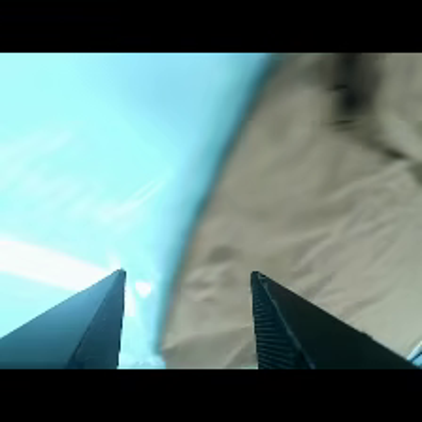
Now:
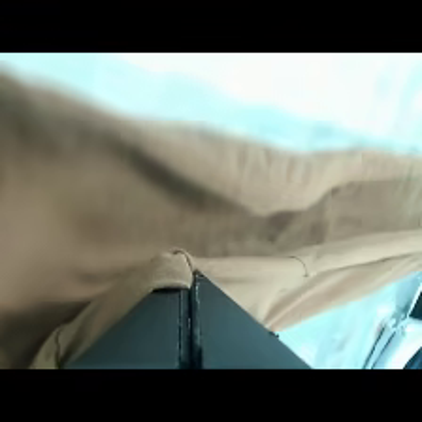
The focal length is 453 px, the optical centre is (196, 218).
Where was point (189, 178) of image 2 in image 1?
out of view
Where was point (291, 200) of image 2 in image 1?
out of view
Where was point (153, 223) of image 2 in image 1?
out of view
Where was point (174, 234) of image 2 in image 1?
out of view
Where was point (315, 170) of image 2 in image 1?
out of view
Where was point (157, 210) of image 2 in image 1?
out of view
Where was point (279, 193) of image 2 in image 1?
out of view
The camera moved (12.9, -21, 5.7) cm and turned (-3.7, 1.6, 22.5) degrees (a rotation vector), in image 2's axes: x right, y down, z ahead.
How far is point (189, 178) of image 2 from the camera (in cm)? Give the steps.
Same point in image 1: out of view, so can't triangulate
Depth by eye ≈ 26.8 cm
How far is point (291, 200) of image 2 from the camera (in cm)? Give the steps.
Same point in image 1: out of view, so can't triangulate
Depth by eye ≈ 36.9 cm
